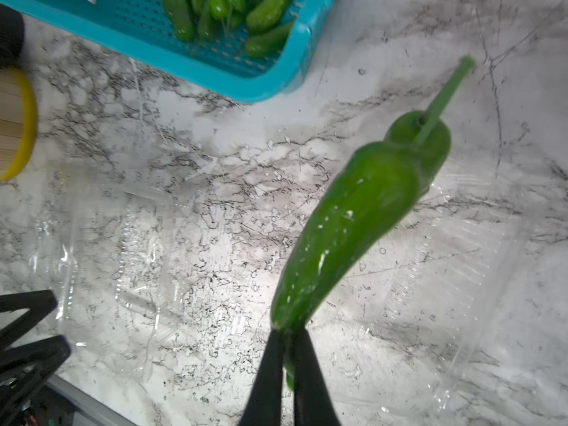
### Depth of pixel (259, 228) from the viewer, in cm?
Approx. 27 cm.

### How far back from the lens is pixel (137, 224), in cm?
Approx. 32 cm.

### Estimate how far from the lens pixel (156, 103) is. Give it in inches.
Approx. 12 in.

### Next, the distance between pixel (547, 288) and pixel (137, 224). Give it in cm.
Approx. 41 cm.

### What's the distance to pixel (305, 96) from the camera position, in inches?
Approx. 10 in.

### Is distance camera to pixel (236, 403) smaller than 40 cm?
Yes.

